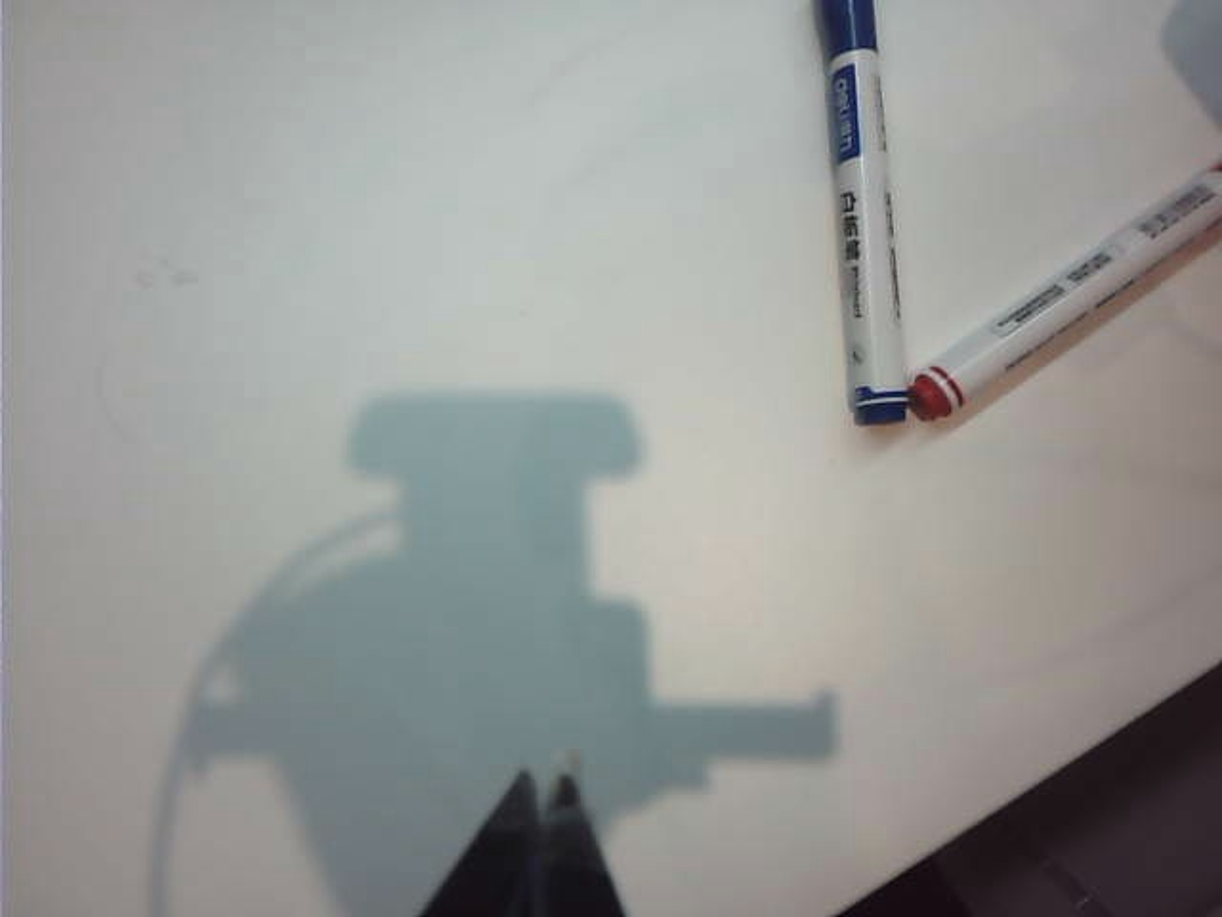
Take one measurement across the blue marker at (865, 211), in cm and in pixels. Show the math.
Actual size ≈ 1.6 cm
Edges: (837, 214), (892, 209)
Size in the image = √((892 - 837)² + (214 - 209)²) = 55 px
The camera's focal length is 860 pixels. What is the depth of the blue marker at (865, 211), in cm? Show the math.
Distance from the camera = focal length × actual size / size in the image = 860 × 1.6 / 55 = 25.0 cm
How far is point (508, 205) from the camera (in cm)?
28.0
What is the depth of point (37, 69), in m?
0.288
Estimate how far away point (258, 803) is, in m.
0.271
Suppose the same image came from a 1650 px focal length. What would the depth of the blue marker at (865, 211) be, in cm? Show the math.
Distance from the camera = focal length × actual size / size in the image = 1650 × 1.6 / 55 = 48.0 cm
